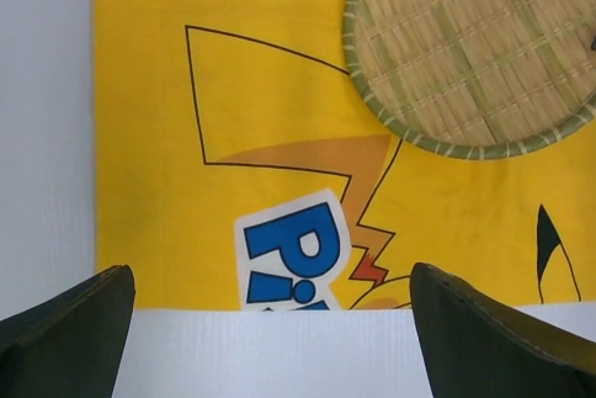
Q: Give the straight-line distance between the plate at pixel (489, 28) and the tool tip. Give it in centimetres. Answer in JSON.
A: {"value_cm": 29}
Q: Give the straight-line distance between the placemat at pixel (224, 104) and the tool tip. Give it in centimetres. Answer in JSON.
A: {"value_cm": 20}
